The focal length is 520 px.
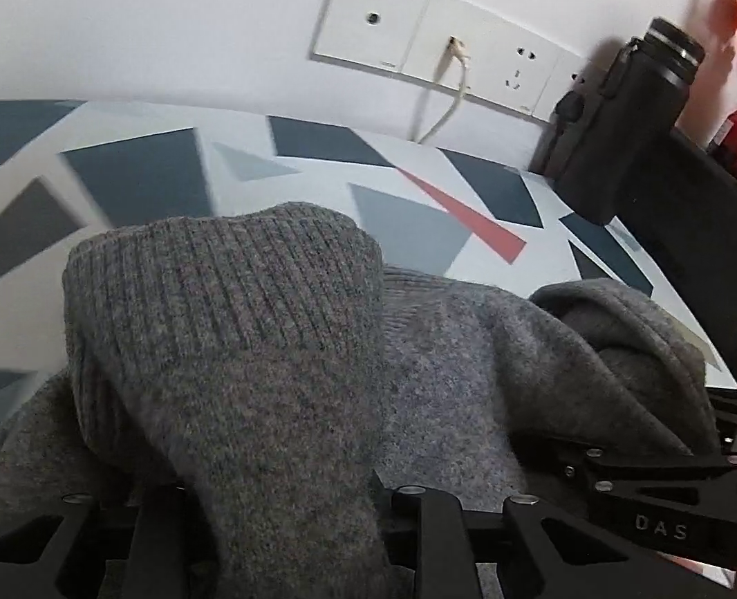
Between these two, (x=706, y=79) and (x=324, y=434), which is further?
(x=706, y=79)

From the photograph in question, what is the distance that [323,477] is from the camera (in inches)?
3.45

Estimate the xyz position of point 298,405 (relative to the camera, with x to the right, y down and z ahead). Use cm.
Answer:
(-1.2, 1.9, 9.0)

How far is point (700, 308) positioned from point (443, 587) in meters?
0.582

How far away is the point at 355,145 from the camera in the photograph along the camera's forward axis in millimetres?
442

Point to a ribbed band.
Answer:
[228, 280]

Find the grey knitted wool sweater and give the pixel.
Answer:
[443, 371]

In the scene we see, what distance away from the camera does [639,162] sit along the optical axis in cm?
48.3

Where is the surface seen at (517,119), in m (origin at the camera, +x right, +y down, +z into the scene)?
(0.161, -0.191, 0.511)

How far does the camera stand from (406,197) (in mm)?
404

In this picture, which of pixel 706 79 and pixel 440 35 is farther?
pixel 706 79

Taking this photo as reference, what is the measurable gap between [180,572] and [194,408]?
0.029 m

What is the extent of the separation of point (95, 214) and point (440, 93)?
0.338 meters

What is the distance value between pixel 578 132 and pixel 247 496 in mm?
559

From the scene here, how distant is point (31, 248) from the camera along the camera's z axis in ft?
0.751

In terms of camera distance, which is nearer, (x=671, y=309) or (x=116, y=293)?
(x=116, y=293)

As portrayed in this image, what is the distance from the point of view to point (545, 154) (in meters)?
0.556

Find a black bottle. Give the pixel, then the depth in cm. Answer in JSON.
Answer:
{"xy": [623, 115], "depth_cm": 47.1}

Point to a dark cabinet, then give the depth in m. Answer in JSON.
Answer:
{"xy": [726, 245], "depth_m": 0.479}

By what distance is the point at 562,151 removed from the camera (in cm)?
54.9

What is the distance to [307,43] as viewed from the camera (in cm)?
39.6
